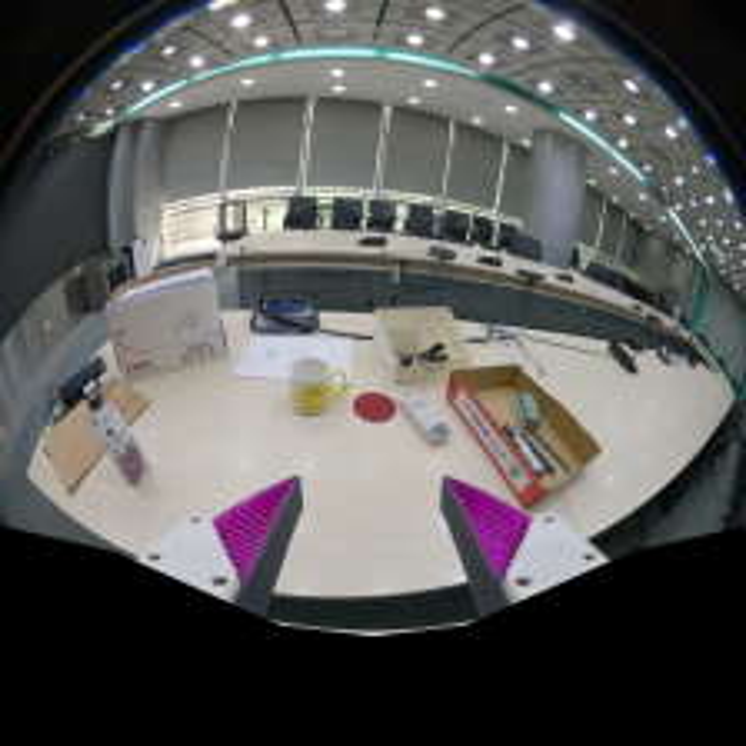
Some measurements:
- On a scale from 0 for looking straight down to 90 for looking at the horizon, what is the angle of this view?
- 54 degrees
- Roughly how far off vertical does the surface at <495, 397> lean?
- 87 degrees
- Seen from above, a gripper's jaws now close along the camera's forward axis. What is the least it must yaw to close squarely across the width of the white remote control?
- 63 degrees
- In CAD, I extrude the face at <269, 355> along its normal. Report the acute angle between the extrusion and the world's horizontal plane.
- 89 degrees
